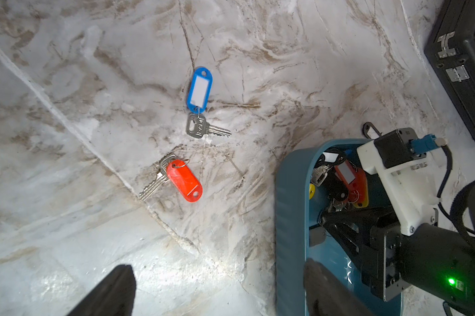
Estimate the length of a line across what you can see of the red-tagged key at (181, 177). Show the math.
Physical size ≈ 4.7 cm
Edge pixels: (170, 162), (198, 199)
Size in the image = √((198 − 170)² + (199 − 162)²) = 46 px
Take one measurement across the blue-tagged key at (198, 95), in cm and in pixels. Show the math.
Physical size ≈ 4.8 cm
Edge pixels: (194, 113), (205, 68)
Size in the image = √((205 − 194)² + (113 − 68)²) = 46 px
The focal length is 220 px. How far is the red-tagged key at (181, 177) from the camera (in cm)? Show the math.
Depth = focal length × physical size / size in the image = 220 × 4.7 / 46 = 22.5 cm
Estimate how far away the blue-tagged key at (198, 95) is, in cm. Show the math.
Depth = focal length × physical size / size in the image = 220 × 4.8 / 46 = 23.0 cm
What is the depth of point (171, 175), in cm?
22.4
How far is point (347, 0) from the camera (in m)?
0.336
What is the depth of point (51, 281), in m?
0.188
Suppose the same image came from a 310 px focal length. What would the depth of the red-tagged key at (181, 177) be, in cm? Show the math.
Depth = focal length × physical size / size in the image = 310 × 4.7 / 46 = 31.7 cm
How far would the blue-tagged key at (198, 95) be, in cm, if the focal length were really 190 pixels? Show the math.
Depth = focal length × physical size / size in the image = 190 × 4.8 / 46 = 19.8 cm
